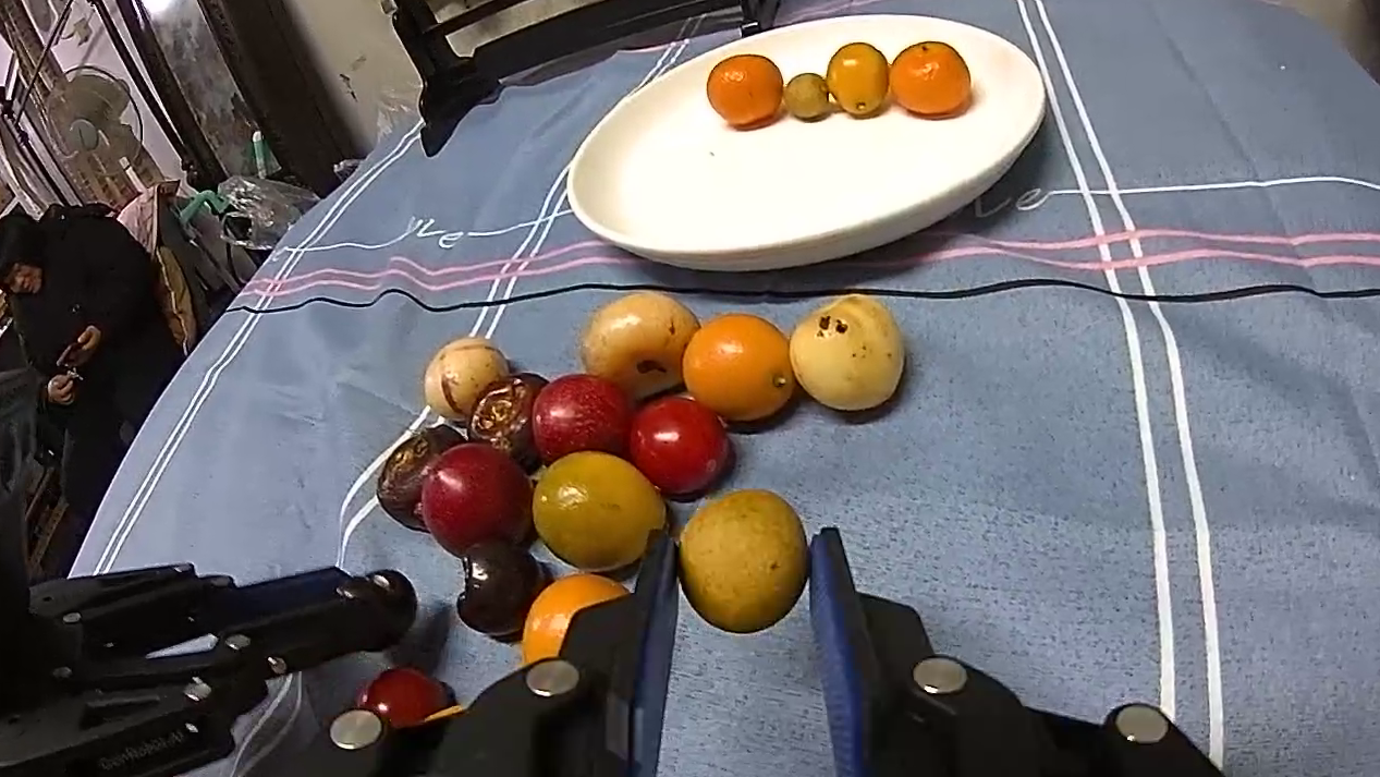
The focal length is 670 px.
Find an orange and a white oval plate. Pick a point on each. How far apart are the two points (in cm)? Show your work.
Orange: pixel (735, 360), depth ≈ 22.3 cm
White oval plate: pixel (693, 192), depth ≈ 35.2 cm
Difference across the image ≈ 9.8 cm
Depth difference = 35.2 - 22.3 = 12.9 cm
Total distance = √(difference across the image² + depth difference²) = √(9.8² + 12.9²) = 16.2 cm
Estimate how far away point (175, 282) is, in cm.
143.4
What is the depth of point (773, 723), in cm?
16.1
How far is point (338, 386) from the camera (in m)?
0.316
